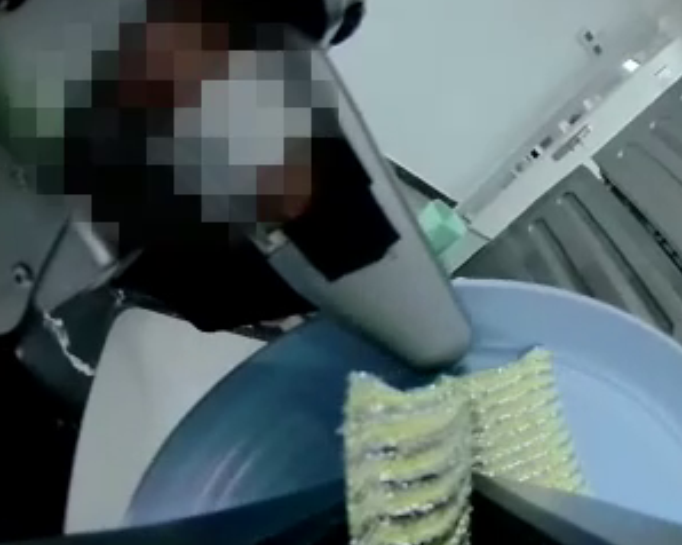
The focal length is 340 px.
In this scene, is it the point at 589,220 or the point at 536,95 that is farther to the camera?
the point at 536,95

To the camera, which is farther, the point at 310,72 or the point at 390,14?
the point at 390,14

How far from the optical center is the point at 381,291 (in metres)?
0.08

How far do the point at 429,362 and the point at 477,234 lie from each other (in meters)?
2.60

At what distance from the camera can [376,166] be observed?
0.224 ft

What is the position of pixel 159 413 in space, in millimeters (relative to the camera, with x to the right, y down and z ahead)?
(-128, 91, 225)

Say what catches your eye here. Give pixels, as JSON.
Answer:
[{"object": "round pale blue plate", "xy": [664, 417]}, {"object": "flat yellow-green mesh scrubber", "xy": [431, 486]}]

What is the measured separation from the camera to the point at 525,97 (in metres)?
1.92

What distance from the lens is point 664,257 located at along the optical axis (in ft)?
1.40

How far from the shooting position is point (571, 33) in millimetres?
1574

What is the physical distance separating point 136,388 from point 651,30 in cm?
287.8

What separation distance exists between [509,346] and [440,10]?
2168mm

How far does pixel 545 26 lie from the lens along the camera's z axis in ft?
5.19

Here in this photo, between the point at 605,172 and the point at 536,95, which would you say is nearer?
the point at 605,172

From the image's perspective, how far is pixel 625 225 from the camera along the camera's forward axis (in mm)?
514

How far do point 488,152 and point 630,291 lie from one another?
2028 millimetres

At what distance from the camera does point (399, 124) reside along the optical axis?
2.15m

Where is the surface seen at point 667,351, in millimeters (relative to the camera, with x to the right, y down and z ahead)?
(112, 27, 84)
